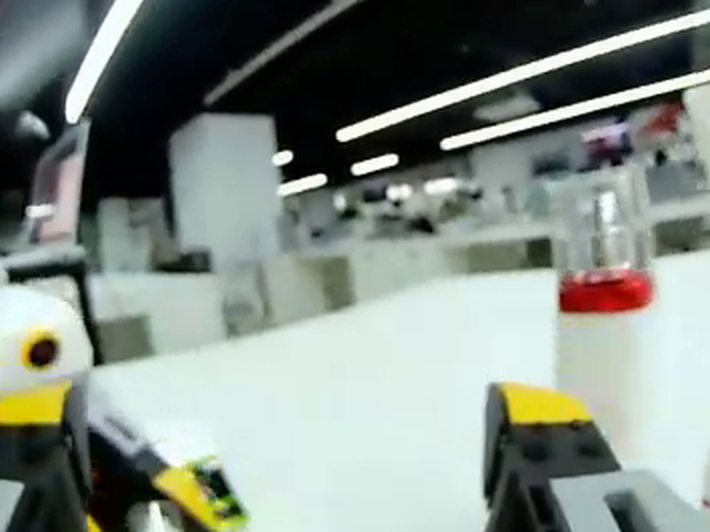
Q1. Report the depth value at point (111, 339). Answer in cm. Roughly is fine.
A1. 164 centimeters

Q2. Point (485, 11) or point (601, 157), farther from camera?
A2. point (601, 157)

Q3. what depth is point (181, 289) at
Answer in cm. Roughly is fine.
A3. 200 centimeters

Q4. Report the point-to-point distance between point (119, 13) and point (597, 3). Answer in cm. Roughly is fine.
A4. 406 centimeters

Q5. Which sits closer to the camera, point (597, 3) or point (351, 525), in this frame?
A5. point (351, 525)

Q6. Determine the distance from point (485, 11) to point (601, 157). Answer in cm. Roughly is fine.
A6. 228 centimeters

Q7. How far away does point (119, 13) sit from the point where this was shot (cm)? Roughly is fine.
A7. 219 centimeters

